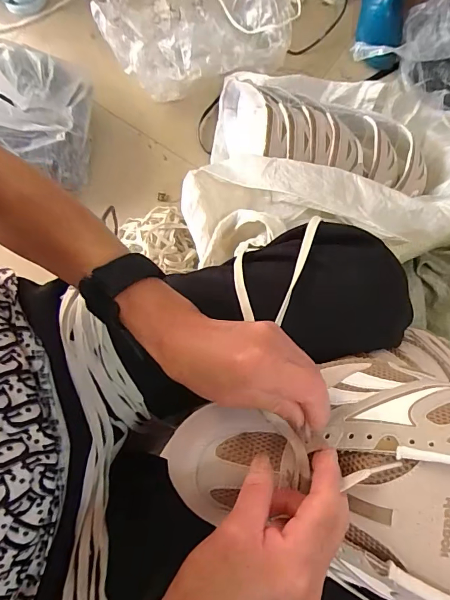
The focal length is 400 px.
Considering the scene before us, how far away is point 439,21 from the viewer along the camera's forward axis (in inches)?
31.43

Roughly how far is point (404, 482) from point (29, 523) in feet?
0.93

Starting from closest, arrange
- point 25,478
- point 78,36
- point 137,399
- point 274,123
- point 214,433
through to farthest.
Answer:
point 214,433, point 25,478, point 137,399, point 274,123, point 78,36

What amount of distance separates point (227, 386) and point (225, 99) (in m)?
0.74

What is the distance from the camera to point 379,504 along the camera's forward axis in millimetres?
216

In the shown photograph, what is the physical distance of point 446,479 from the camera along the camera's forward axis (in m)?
0.21

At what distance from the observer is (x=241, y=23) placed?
91.4 cm

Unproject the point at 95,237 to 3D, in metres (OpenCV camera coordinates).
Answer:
(-0.083, -0.038, 0.291)

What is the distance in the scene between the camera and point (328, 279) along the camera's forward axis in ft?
1.00

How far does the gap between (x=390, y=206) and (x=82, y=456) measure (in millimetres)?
543

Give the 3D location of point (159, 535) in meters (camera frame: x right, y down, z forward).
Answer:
(-0.065, 0.262, 0.421)

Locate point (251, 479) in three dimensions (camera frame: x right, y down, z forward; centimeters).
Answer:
(1.9, 11.0, 22.5)

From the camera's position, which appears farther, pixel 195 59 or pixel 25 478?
pixel 195 59

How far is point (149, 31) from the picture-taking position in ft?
3.18

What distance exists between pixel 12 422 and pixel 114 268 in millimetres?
155

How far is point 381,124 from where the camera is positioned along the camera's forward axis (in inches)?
28.64

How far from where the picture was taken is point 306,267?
317 mm

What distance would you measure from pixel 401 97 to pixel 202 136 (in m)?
0.42

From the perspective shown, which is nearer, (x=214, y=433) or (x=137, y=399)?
(x=214, y=433)

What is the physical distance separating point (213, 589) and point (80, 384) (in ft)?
0.78

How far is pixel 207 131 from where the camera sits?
0.91m

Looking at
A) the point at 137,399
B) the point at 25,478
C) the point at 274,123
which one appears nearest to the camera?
the point at 25,478
